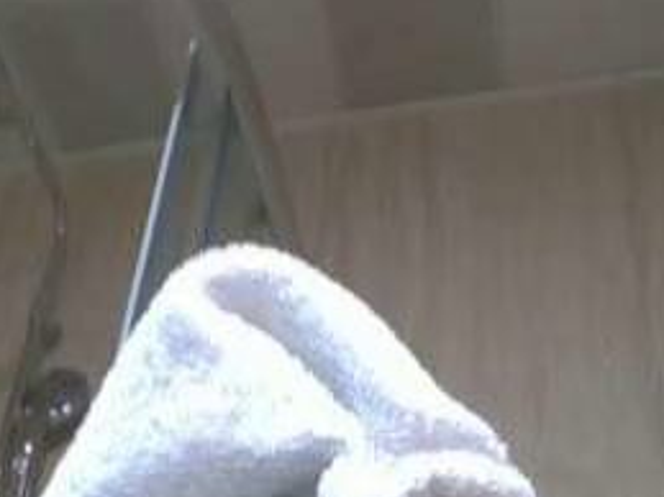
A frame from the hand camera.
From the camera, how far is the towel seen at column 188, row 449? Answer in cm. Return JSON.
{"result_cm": 22.8}

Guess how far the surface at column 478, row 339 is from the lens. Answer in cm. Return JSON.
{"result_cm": 101.7}

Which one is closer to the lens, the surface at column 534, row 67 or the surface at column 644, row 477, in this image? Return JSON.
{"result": "surface at column 644, row 477"}

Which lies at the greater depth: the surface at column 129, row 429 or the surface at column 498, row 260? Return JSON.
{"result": "surface at column 498, row 260"}

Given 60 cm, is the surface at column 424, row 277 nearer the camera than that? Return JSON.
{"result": false}

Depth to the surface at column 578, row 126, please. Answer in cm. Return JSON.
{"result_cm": 110.6}

